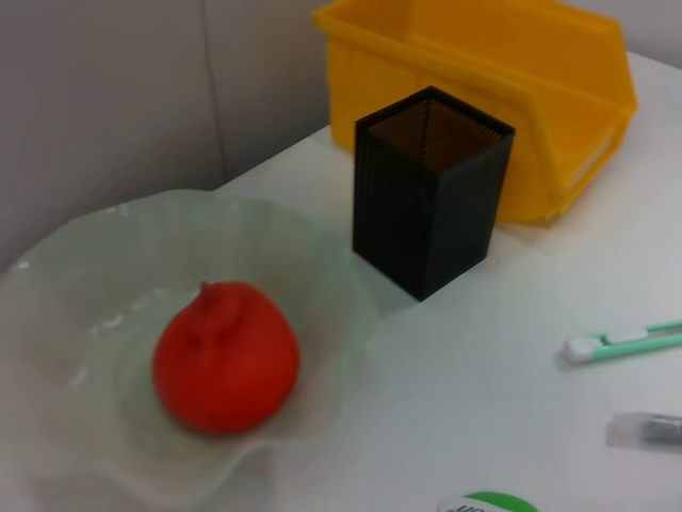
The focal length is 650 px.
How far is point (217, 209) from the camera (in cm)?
43.2
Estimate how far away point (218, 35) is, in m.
0.514
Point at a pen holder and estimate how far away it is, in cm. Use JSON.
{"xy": [433, 192], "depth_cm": 37.3}
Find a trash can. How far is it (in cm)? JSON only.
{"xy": [481, 76], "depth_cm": 42.0}
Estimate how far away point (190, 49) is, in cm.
49.7
